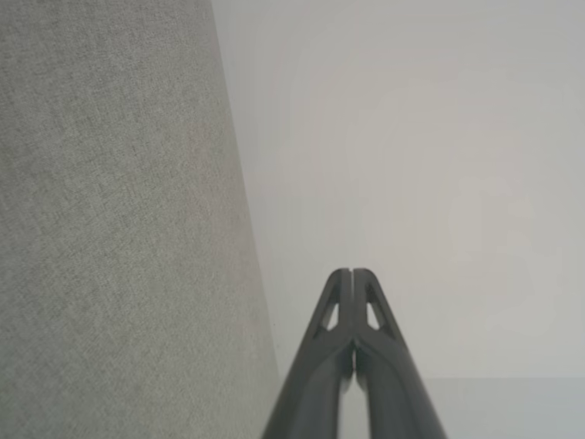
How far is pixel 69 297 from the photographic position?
0.179m

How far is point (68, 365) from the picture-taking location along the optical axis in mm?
178

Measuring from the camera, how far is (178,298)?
0.868ft

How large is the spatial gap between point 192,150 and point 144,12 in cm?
9.2

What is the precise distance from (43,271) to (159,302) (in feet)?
0.273

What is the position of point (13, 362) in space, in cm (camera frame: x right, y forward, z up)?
(-10.4, 15.5, -5.4)

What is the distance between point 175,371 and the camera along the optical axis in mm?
259

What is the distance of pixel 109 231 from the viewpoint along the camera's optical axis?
0.663 feet

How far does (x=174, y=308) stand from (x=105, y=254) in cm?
7.4

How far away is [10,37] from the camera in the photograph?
6.02 inches

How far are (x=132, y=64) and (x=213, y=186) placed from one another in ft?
0.400

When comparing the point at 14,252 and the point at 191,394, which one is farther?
the point at 191,394

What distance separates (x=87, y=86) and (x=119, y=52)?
35 millimetres

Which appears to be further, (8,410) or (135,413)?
(135,413)

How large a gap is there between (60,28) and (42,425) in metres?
0.168

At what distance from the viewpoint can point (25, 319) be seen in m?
0.160

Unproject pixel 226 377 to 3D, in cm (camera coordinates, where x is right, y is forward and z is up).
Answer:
(-5.8, 34.7, -14.2)

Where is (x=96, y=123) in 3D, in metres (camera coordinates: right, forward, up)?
(-0.093, 0.195, 0.047)

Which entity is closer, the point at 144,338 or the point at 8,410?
the point at 8,410

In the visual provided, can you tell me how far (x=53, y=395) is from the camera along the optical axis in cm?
17.2

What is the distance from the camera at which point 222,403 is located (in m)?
0.337
